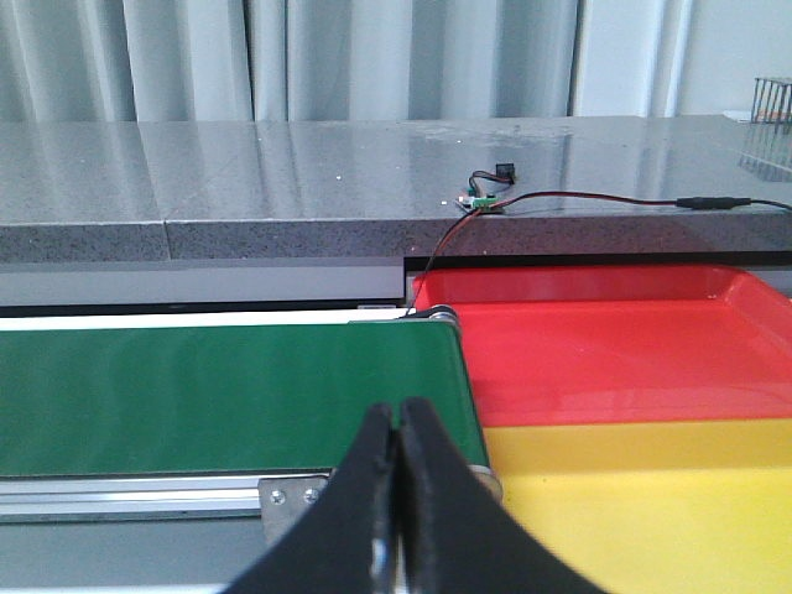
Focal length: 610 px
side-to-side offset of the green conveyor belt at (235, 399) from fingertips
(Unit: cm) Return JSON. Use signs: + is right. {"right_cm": -9.3}
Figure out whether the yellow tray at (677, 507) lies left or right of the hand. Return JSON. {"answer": "right"}
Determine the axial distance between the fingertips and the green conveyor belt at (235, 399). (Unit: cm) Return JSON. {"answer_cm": 20.3}
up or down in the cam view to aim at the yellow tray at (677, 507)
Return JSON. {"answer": "down"}
